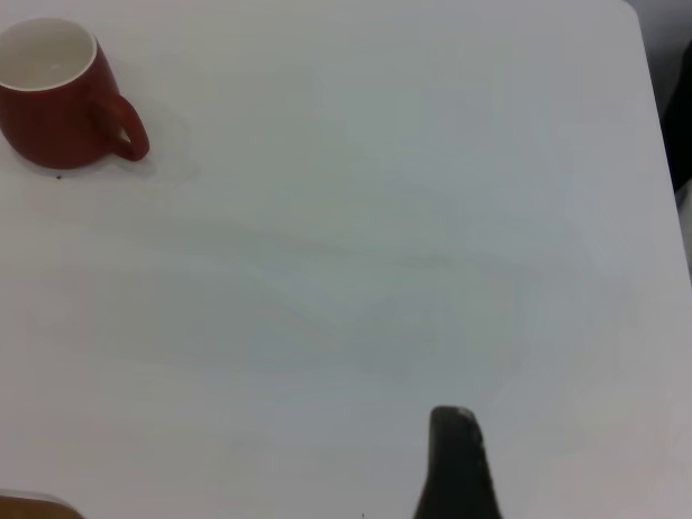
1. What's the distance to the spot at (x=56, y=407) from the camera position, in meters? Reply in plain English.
The spot at (x=56, y=407) has a depth from the camera of 0.458 m.
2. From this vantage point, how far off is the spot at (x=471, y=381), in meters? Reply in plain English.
The distance from the camera to the spot at (x=471, y=381) is 0.488 m.
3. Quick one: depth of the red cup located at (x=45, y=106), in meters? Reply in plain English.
The red cup located at (x=45, y=106) sits 0.491 m from the camera.
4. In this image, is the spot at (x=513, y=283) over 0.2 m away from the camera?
Yes.
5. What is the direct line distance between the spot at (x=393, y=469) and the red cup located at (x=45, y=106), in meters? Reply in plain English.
Between the spot at (x=393, y=469) and the red cup located at (x=45, y=106), the distance is 0.351 m.
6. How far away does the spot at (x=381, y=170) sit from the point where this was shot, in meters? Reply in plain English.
The camera depth at the spot at (x=381, y=170) is 0.579 m.
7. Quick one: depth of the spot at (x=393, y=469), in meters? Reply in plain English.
Measured from the camera, the spot at (x=393, y=469) is 0.454 m away.
